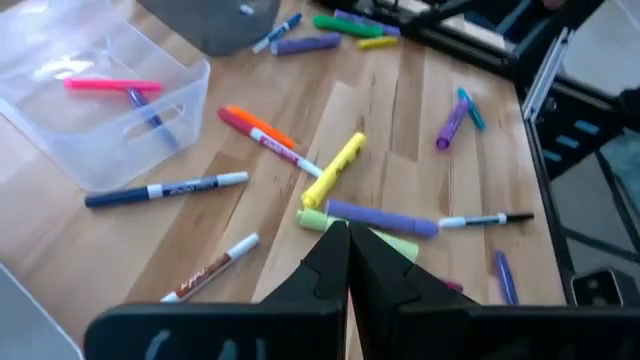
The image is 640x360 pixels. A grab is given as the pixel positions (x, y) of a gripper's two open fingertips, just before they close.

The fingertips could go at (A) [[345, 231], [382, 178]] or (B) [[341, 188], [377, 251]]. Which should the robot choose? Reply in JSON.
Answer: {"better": "B", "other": "off_balance"}

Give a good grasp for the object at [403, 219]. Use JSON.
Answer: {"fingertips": [[323, 157], [346, 186]]}

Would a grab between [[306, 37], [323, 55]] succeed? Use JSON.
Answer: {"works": true}

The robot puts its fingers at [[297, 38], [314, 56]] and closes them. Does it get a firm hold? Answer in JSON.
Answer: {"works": true}

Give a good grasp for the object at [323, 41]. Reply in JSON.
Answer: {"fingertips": [[309, 34], [326, 57]]}

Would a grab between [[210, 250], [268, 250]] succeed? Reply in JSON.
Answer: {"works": false, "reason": "slips"}

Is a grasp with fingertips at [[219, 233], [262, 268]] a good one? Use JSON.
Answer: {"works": true}

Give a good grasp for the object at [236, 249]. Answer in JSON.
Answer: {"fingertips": [[211, 252], [227, 281]]}

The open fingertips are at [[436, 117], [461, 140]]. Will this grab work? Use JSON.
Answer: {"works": true}

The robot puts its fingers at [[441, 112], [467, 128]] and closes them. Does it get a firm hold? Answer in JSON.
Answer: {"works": true}

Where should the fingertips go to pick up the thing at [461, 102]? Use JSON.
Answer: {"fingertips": [[443, 111], [467, 125]]}

